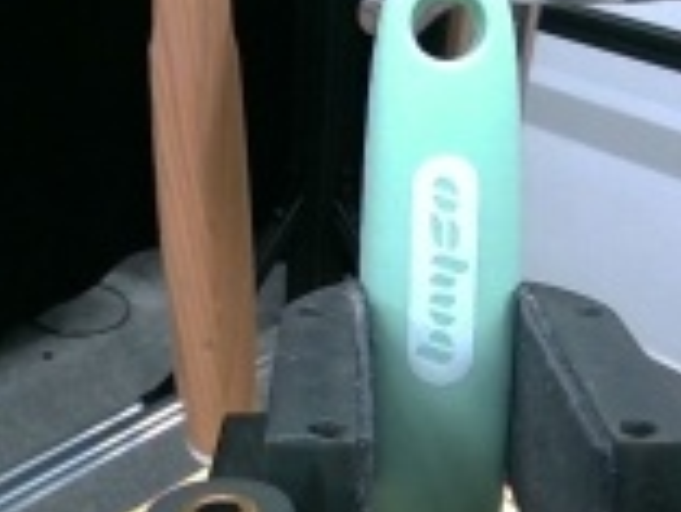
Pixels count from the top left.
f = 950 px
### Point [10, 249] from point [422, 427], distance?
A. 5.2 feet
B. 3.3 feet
A

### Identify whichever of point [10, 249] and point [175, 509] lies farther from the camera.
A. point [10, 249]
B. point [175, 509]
A

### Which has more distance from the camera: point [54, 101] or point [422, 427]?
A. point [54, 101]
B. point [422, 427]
A

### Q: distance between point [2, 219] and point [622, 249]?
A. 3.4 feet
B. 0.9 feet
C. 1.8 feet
A

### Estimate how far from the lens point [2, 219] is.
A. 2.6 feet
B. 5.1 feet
B

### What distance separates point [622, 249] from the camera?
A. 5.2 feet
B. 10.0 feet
A

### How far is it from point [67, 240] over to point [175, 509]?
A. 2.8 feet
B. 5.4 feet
B

